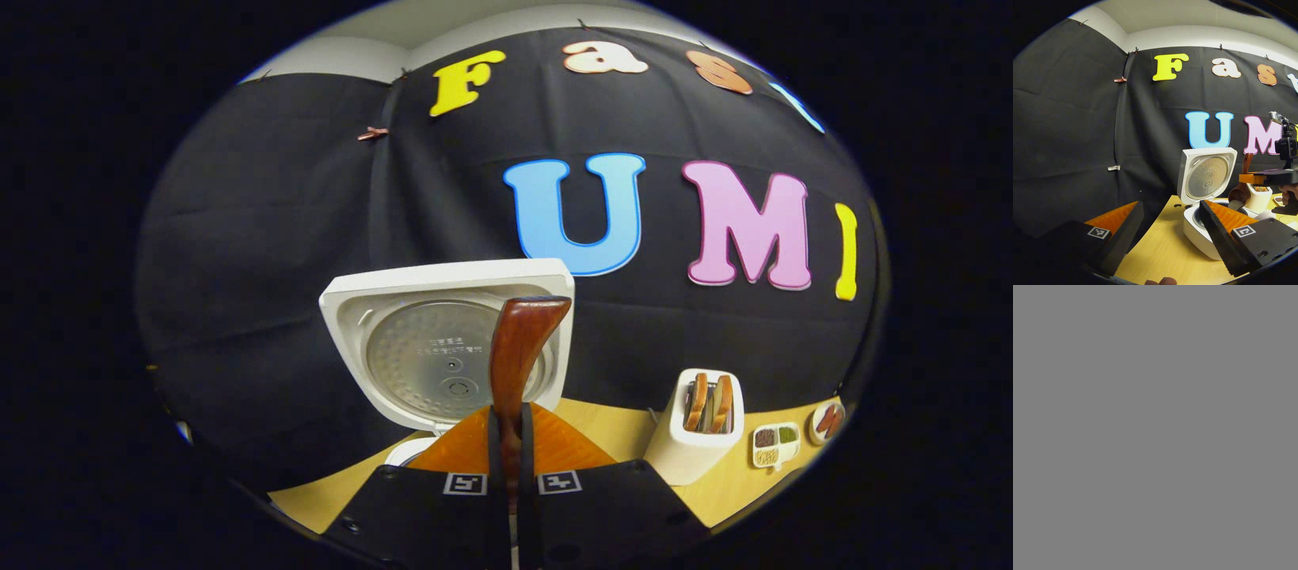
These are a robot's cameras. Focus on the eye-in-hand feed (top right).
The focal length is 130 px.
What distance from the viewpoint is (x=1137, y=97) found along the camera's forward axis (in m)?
0.878

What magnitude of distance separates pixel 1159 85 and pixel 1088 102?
1.685 ft

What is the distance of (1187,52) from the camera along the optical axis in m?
0.785

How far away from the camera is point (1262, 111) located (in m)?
0.648

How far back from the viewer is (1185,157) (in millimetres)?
371

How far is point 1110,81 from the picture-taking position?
0.794 meters

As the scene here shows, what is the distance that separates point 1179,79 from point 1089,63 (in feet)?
2.132

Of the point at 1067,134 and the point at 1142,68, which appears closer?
the point at 1067,134

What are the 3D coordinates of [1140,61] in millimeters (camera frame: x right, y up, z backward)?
(-151, 796, -887)

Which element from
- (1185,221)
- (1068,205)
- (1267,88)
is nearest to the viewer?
(1185,221)

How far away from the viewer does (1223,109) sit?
0.740 metres

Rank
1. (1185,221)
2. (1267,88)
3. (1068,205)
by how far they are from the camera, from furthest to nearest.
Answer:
(1267,88) → (1068,205) → (1185,221)

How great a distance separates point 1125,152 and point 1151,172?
24.9 centimetres

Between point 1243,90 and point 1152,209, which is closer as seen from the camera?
point 1243,90

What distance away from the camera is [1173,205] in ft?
2.212

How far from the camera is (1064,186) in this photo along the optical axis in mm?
485

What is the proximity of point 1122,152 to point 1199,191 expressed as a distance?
2.065 feet

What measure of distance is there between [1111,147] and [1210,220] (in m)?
0.830

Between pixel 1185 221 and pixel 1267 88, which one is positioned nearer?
pixel 1185 221

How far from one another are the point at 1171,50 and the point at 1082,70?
75.8cm

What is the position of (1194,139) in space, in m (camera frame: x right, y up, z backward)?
(0.256, 0.020, -0.797)

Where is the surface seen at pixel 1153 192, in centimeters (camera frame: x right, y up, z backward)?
(-2.2, -42.4, -88.1)

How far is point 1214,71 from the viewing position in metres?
0.741
